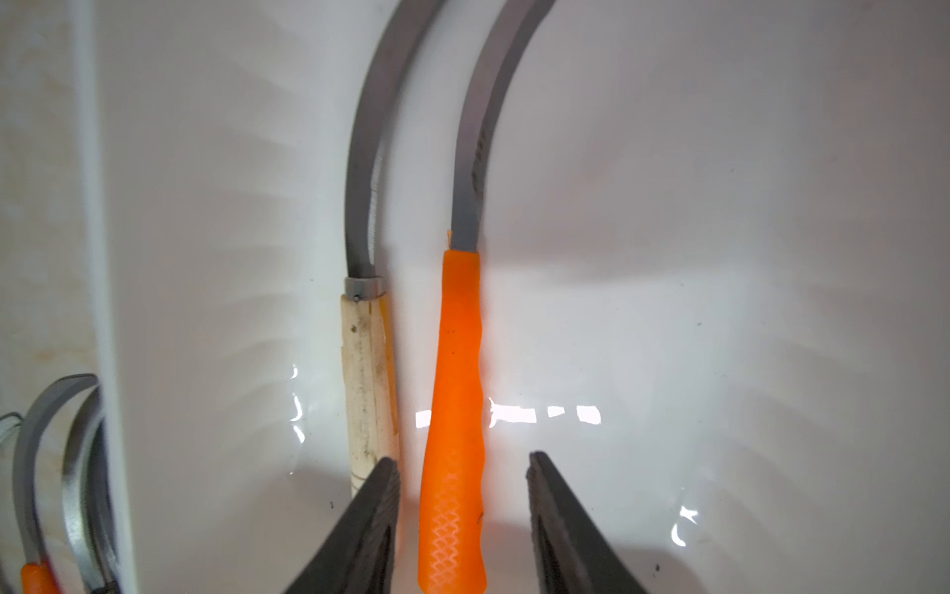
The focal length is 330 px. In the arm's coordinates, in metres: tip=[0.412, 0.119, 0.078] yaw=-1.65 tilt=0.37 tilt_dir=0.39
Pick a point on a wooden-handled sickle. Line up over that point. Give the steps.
Wooden-handled sickle: at (367, 370)
Going straight down, the gripper lands at: (487, 397)
Gap right in the image ≈ -0.052 m
Gap up in the image ≈ 0.009 m
Image right, in the arm's axes = (cos(yaw), sin(yaw)) = (cos(-1.65), sin(-1.65)) = (-0.079, -0.997)
Image up, in the arm's axes = (-sin(yaw), cos(yaw)) = (0.997, -0.079)
Move = gap right × image right + gap up × image up = -0.052 × (-0.079, -0.997) + 0.009 × (0.997, -0.079) = (0.013, 0.051) m
Goal = tip + move = (0.412, 0.119) + (0.013, 0.051) = (0.425, 0.170) m
Distance to move = √(0.013² + 0.051²) = 0.053 m
Lined up before moving (within 0.02 m)? 0.053 ≥ 0.02, so no
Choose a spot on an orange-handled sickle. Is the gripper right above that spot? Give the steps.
Orange-handled sickle: at (455, 411)
Going straight down, the gripper lands at: (487, 397)
Gap right in the image ≈ -0.013 m
Gap up in the image ≈ -0.004 m
Image right, in the arm's axes = (cos(yaw), sin(yaw)) = (cos(-1.65), sin(-1.65)) = (-0.079, -0.997)
Image up, in the arm's axes = (-sin(yaw), cos(yaw)) = (0.997, -0.079)
Move = gap right × image right + gap up × image up = -0.013 × (-0.079, -0.997) + (-0.004) × (0.997, -0.079) = (-0.003, 0.013) m
Goal = tip + move = (0.412, 0.119) + (-0.003, 0.013) = (0.409, 0.132) m
Distance to move = √((-0.003)² + 0.013²) = 0.013 m
Lined up (within 0.02 m)? 0.013 < 0.02, so yes
